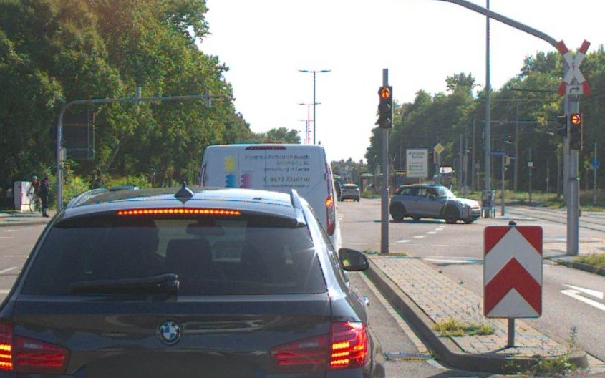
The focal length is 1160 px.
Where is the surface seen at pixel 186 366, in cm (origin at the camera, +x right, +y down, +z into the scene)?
(-47, 68, 464)

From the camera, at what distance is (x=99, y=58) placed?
60.6 m

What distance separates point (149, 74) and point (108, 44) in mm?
2899

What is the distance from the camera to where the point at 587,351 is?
380 inches

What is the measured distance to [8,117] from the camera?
194 feet

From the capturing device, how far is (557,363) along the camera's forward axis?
945 cm

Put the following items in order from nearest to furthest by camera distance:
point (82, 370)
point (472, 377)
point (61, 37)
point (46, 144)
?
point (82, 370) < point (472, 377) < point (61, 37) < point (46, 144)

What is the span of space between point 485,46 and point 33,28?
22409mm

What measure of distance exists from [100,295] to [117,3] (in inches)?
2470

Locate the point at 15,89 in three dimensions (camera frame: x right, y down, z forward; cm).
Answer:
(-1359, -447, 5462)

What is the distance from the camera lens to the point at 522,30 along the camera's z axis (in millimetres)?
27053

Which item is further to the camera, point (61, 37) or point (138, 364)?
point (61, 37)

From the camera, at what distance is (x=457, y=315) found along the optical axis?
40.3 feet

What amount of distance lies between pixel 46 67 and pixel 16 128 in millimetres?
3385

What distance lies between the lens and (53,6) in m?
58.2

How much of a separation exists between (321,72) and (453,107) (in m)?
68.5

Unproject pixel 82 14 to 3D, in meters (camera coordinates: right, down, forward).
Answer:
(-11.45, -8.65, 60.14)

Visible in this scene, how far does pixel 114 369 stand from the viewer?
432cm

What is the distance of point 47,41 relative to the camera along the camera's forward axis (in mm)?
57561

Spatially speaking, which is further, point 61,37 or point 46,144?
point 46,144

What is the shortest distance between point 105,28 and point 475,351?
192 ft

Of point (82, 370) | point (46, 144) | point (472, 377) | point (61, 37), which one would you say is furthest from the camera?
point (46, 144)
